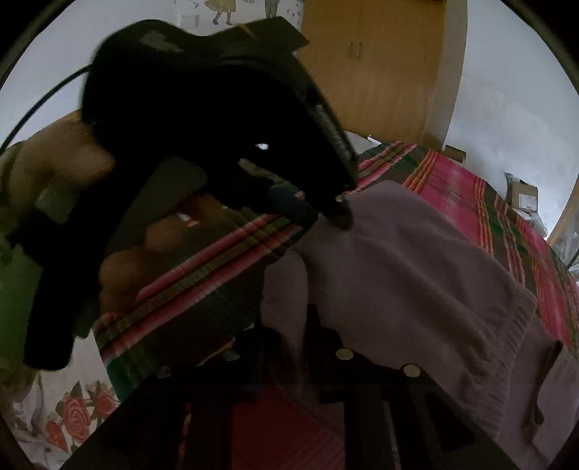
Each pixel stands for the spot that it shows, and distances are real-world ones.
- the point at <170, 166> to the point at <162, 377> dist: 7 cm
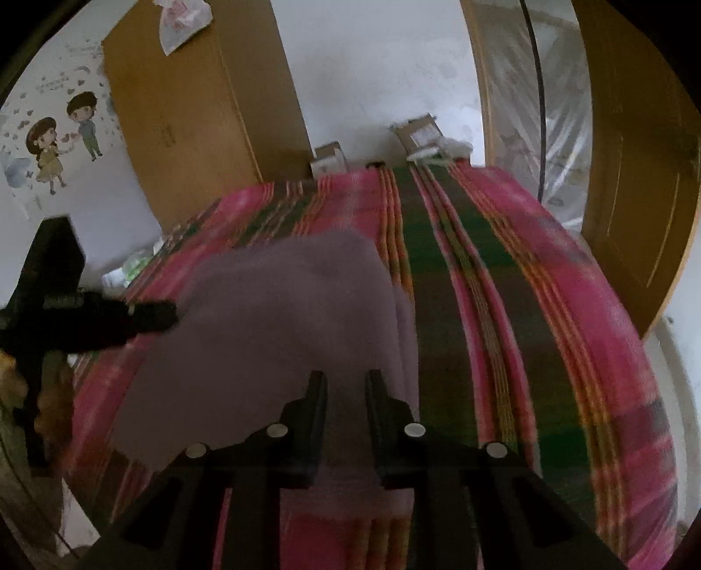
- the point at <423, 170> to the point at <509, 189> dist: 19 cm
